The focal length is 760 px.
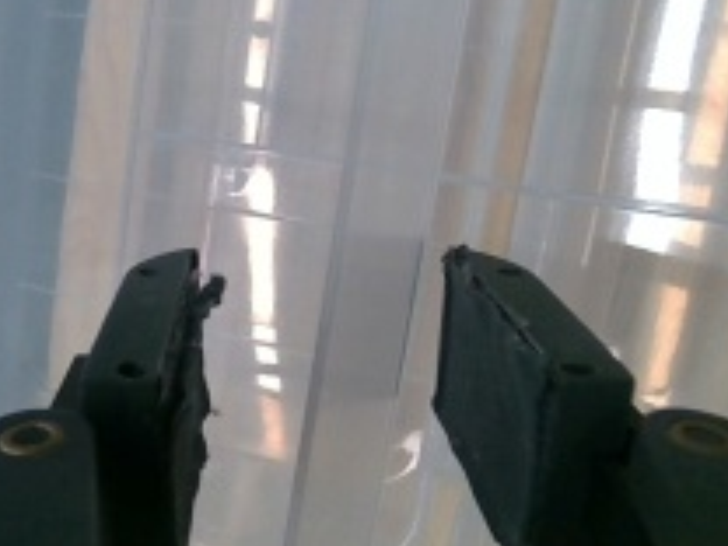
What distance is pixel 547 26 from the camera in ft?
0.86

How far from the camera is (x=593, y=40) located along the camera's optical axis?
25.8 cm

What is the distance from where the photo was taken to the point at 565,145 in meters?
0.26

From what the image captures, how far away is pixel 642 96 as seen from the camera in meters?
0.25

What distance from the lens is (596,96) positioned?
25.9 centimetres

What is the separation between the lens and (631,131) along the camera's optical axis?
0.836 ft

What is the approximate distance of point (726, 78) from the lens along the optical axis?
24.3 centimetres

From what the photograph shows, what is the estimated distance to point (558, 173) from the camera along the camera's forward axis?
265 mm

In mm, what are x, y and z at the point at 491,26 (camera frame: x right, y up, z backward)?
(43, 86, -272)

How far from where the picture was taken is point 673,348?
0.834ft
